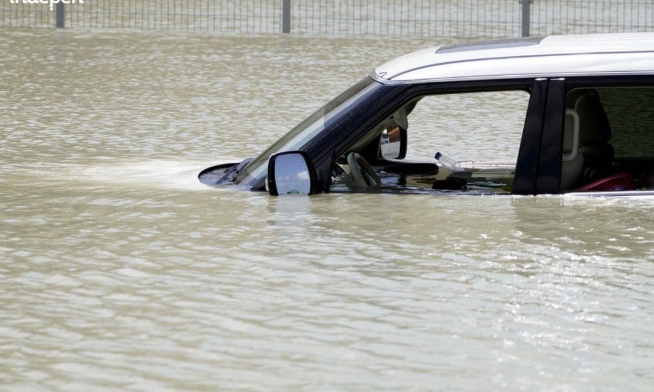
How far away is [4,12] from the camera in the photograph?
49.7 meters

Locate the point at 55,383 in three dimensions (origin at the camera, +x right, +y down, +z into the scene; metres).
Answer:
(-0.84, 0.58, 8.40)

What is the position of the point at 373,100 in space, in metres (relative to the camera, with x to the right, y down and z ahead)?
(0.22, -0.44, 12.55)

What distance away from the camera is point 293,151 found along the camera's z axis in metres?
12.7

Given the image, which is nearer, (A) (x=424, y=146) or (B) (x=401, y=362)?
(B) (x=401, y=362)

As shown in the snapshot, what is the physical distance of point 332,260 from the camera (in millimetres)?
11492

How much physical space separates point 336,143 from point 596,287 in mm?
2365

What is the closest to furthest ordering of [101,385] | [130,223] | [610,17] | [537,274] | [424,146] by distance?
[101,385] < [537,274] < [130,223] < [424,146] < [610,17]

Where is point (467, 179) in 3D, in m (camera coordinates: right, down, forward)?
(0.71, -0.08, 13.79)

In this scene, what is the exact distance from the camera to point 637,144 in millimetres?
13977

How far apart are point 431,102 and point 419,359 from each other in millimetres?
18487

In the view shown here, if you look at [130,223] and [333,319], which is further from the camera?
[130,223]

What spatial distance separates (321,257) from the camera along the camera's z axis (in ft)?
38.1

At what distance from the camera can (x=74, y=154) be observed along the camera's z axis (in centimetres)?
2069

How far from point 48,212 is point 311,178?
157cm

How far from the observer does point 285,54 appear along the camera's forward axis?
126ft

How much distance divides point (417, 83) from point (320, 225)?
83 centimetres

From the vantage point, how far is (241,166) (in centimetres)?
1480

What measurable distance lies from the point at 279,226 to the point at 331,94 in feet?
56.0

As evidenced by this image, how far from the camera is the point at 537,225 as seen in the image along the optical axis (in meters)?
12.3

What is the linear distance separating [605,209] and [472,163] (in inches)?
97.4

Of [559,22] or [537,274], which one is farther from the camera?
[559,22]

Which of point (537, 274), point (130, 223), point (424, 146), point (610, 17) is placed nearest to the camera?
point (537, 274)
